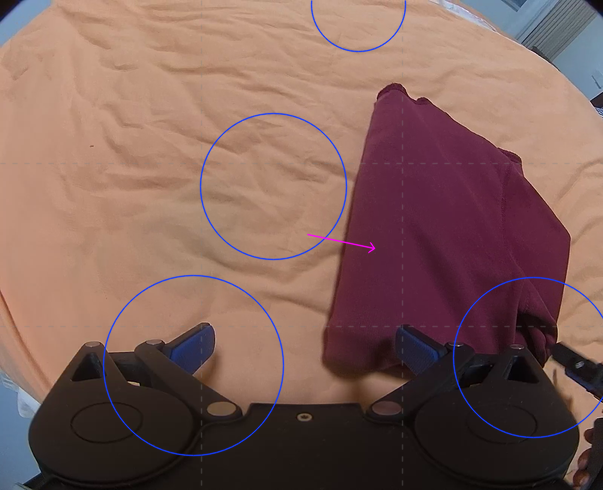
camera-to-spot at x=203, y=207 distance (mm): 218
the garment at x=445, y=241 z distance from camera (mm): 216
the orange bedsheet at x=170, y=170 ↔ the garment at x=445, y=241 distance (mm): 244
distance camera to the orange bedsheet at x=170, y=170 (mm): 217
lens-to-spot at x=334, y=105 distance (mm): 261
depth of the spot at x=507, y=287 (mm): 215
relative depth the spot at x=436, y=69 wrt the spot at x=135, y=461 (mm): 272
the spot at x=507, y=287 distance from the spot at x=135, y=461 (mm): 283
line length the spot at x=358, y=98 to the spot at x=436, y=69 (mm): 171
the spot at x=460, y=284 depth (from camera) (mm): 211
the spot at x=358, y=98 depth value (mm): 270
